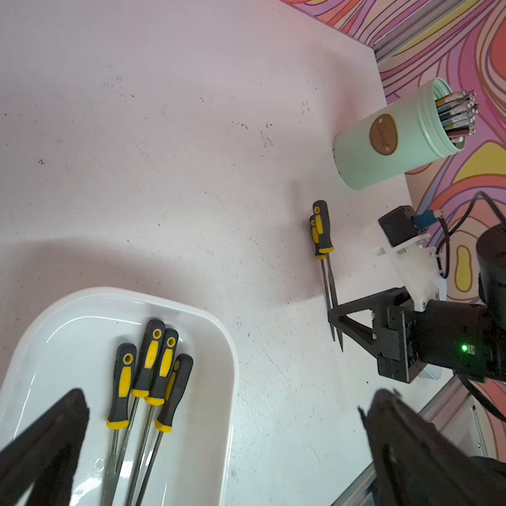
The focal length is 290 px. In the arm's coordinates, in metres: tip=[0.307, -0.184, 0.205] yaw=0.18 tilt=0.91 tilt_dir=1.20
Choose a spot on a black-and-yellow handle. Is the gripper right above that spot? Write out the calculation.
Black-and-yellow handle: pixel (125, 355)
Going straight down, the gripper lands at: (101, 358)
Offset right in the picture ≈ 0.016 m
Offset up in the picture ≈ 0.002 m
Picture right, in the arm's axes = (cos(yaw), sin(yaw)) = (cos(0.18), sin(0.18)) = (0.984, 0.179)
Picture up, in the arm's axes = (-sin(yaw), cos(yaw)) = (-0.179, 0.984)
Move = offset right · picture right + offset up · picture up = 0.016 · (0.984, 0.179) + 0.002 · (-0.179, 0.984) = (0.015, 0.005) m
New position = tip + move = (0.307, -0.184) + (0.015, 0.005) = (0.322, -0.179) m
Distance to move = √(0.015² + 0.005²) = 0.016 m
Lined up (within 0.02 m)? 0.016 < 0.02, so yes
